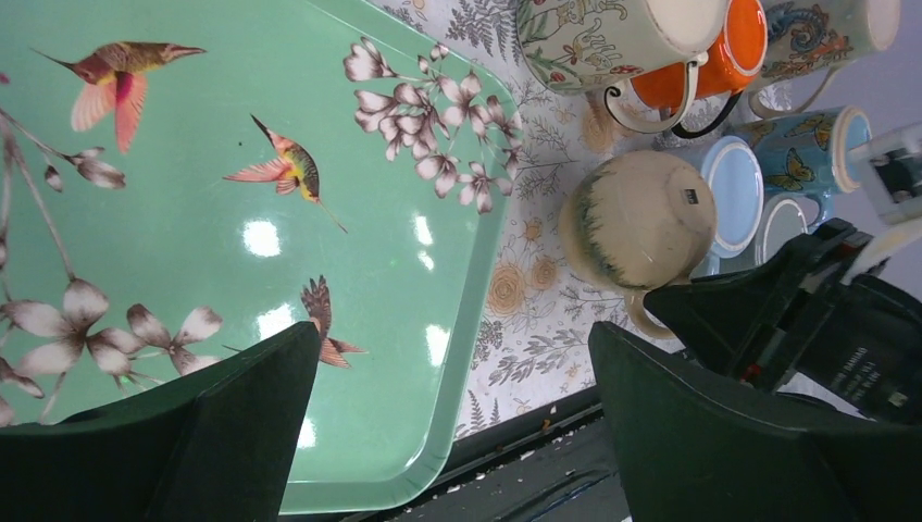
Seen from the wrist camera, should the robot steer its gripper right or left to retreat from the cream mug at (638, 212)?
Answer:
left
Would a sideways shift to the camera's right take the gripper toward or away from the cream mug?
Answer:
toward
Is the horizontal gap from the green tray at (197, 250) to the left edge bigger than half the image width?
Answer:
no
